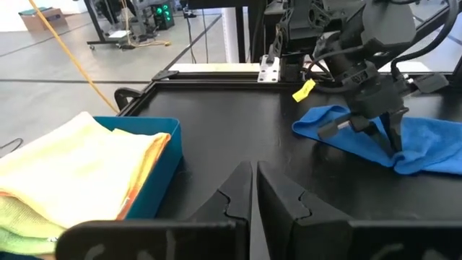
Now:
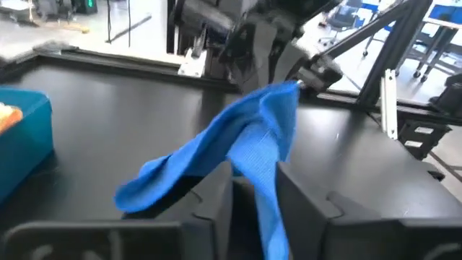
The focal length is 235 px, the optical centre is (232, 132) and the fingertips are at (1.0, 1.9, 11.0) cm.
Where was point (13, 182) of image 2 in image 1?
[168, 180]
